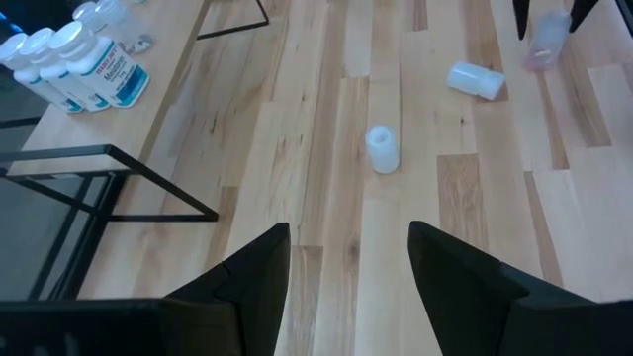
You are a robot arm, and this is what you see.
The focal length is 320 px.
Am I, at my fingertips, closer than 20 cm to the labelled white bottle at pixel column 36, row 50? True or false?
false
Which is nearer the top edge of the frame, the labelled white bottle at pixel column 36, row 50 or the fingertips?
the labelled white bottle at pixel column 36, row 50
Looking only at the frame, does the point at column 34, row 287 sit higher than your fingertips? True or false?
false
